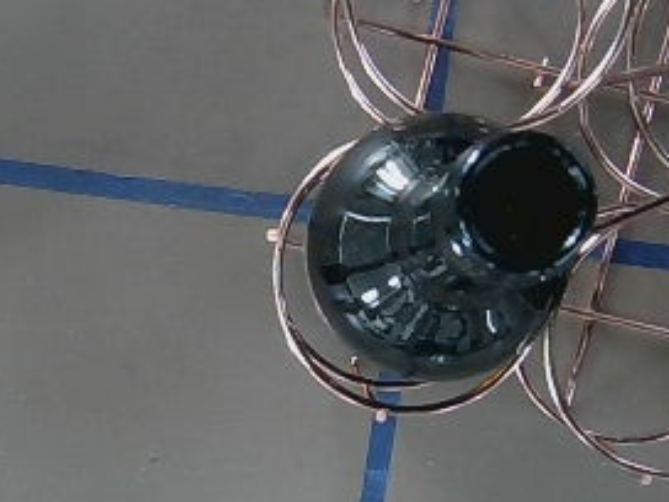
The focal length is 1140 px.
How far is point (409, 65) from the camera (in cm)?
44.7
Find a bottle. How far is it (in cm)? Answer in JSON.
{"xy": [451, 222], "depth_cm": 20.8}
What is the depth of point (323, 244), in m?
0.31
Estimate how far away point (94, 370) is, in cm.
46.8
